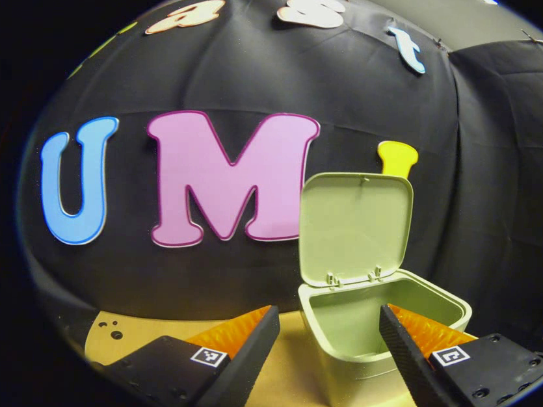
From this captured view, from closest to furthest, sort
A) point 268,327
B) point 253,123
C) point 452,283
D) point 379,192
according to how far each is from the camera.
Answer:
point 268,327, point 379,192, point 253,123, point 452,283

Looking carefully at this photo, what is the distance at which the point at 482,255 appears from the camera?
18.11 inches

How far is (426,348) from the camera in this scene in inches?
2.13

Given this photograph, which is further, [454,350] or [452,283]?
[452,283]

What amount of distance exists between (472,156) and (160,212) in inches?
42.13

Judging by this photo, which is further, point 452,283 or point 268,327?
point 452,283

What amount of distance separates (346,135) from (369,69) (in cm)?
28.2

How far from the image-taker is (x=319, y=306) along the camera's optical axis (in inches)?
11.74

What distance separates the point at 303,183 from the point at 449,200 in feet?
2.17

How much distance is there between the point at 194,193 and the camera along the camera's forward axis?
1.317 ft

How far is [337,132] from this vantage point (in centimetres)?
46.6

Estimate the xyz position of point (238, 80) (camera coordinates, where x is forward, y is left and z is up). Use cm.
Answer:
(37.6, 9.1, 29.9)

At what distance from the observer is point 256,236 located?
1.488ft

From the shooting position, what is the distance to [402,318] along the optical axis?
3.61 inches

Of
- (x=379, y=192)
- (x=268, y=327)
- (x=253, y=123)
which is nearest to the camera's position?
(x=268, y=327)

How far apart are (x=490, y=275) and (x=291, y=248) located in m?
0.78

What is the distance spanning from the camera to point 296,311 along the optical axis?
1.786 feet

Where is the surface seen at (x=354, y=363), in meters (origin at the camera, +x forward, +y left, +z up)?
(0.127, -0.063, -0.168)

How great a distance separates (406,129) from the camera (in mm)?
504

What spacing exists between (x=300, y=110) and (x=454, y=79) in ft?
2.95

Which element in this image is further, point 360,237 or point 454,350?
point 360,237

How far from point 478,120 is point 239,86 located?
3.082ft

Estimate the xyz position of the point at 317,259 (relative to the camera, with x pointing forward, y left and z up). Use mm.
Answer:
(299, -68, -96)
